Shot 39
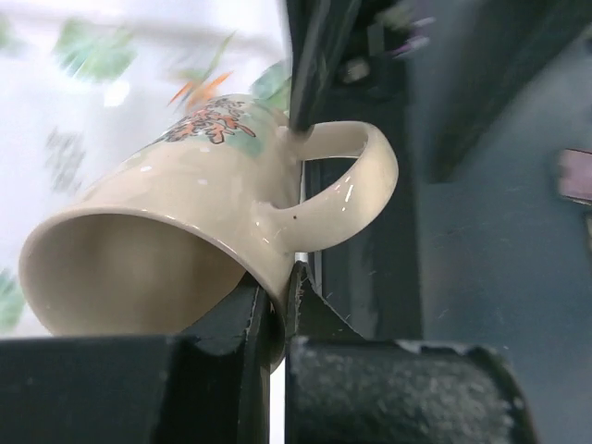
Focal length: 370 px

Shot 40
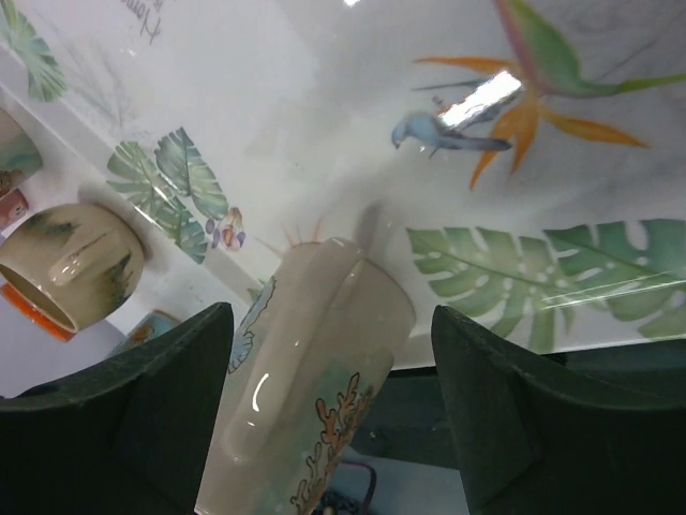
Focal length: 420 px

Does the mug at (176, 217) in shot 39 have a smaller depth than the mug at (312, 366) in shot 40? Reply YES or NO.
YES

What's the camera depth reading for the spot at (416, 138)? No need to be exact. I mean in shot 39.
489 millimetres

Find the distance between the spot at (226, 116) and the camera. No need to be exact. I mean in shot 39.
148 millimetres

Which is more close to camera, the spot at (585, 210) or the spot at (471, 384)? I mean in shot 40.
the spot at (471, 384)

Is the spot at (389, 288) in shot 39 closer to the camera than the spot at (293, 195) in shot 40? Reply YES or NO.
NO

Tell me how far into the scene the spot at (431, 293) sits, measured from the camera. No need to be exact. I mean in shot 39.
472 millimetres

